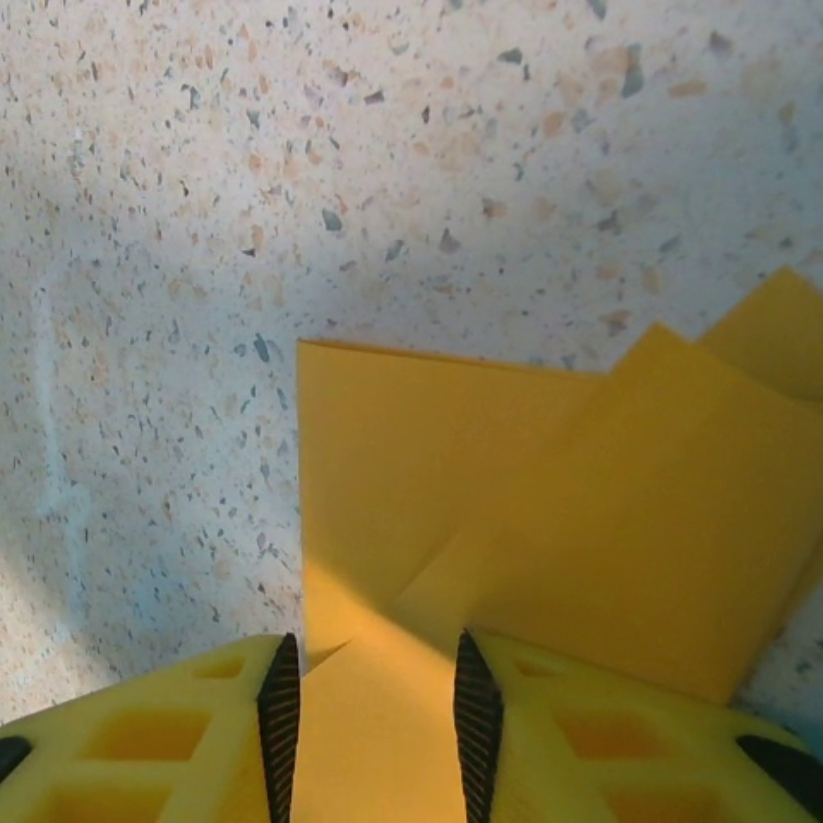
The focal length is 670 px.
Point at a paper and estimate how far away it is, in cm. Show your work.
Position in the image: (643, 552)
Endpoints: (520, 471), (780, 609)
Apparent size = √((780 − 520)² + (609 − 471)²) = 294 px
True size ≈ 3.0 cm
Depth = focal length × true size ÷ apparent size = 670 × 3.0 ÷ 294 = 6.8 cm
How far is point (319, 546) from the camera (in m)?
0.111
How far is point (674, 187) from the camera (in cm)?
6.6
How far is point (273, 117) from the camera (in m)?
0.102
